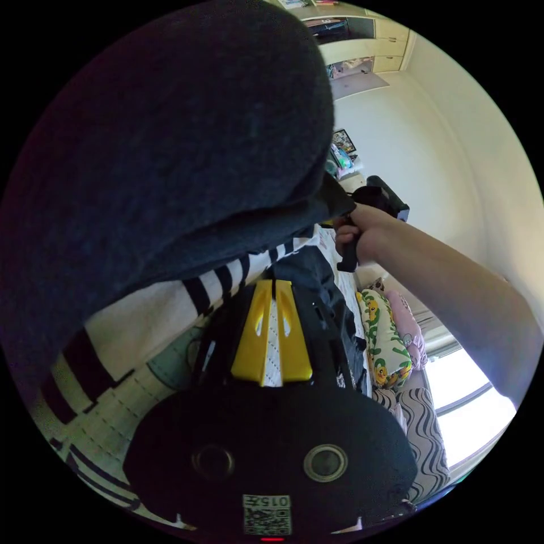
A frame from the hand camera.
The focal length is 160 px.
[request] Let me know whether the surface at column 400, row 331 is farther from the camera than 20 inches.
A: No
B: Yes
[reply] B
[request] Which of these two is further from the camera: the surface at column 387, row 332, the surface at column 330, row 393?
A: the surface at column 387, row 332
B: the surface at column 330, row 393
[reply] A
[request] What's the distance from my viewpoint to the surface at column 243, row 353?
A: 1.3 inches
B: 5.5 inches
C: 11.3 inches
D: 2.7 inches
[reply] D
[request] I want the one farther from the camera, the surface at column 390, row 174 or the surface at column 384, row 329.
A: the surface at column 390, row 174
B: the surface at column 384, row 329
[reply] A
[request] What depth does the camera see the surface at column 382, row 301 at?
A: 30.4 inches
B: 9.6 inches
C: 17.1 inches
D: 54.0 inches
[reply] D
